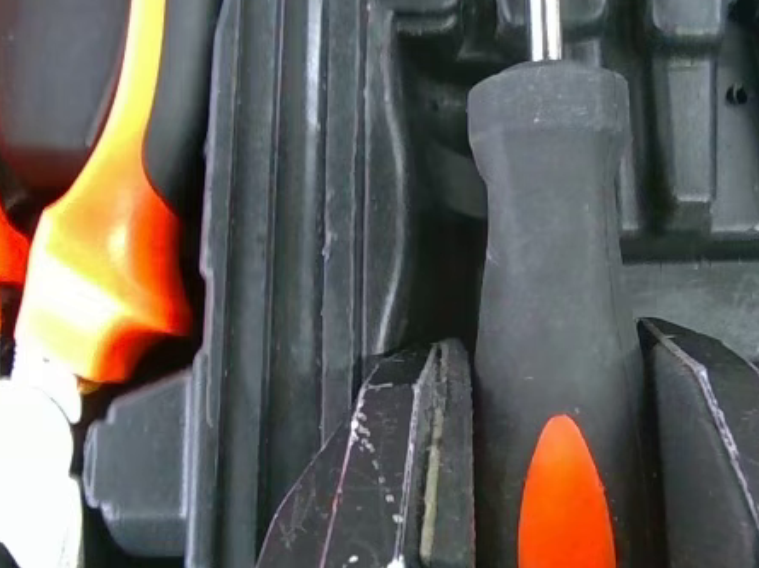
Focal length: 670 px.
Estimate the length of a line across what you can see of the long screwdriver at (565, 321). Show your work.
True size: about 2.0 cm
Edge pixels: (479, 323), (632, 320)
Size in the image = sqrt((632 - 479)^2 + (323 - 320)^2) = 153 px
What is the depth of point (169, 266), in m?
0.102
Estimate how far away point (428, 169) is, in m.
0.107
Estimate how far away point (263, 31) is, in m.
0.102
